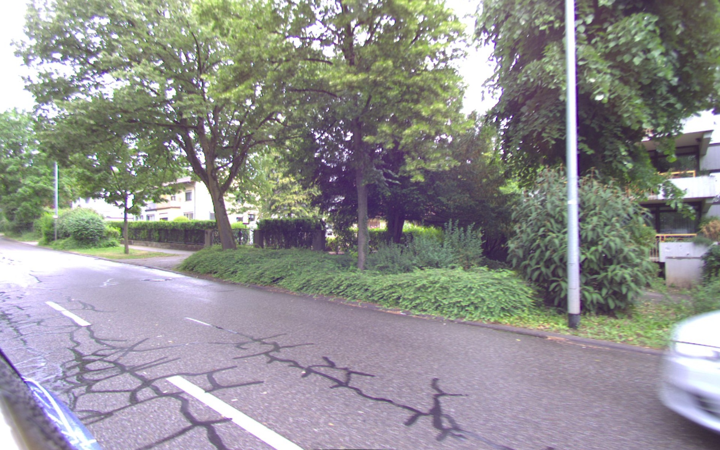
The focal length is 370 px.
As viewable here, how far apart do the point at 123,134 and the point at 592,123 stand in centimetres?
1539

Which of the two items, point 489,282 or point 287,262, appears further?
point 287,262

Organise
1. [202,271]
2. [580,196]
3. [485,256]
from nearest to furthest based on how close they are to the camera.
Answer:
[580,196], [485,256], [202,271]

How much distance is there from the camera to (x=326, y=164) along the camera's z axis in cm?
1456

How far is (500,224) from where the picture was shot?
1436cm

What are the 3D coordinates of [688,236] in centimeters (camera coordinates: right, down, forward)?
(1458, 56, 1634)

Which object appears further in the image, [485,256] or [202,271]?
[202,271]

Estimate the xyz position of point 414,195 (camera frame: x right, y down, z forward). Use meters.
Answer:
(2.04, -0.93, 12.71)

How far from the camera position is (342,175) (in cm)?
1442

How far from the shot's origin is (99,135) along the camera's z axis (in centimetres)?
1290

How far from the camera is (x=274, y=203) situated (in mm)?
25773

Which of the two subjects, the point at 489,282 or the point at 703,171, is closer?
the point at 489,282

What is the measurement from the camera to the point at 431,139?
7.61 meters

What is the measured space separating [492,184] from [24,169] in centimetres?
5536

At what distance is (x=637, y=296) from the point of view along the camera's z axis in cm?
670

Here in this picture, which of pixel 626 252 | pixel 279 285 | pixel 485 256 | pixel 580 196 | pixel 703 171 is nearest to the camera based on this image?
pixel 580 196

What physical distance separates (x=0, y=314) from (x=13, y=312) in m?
0.19

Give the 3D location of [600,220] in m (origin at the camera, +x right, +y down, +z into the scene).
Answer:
(4.31, -0.05, 6.56)

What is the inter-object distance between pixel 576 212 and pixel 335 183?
31.2ft

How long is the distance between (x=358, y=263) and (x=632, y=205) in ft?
21.9

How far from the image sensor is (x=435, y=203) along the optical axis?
504 inches

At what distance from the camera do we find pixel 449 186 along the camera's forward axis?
1306 cm

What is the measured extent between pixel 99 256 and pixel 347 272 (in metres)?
18.0
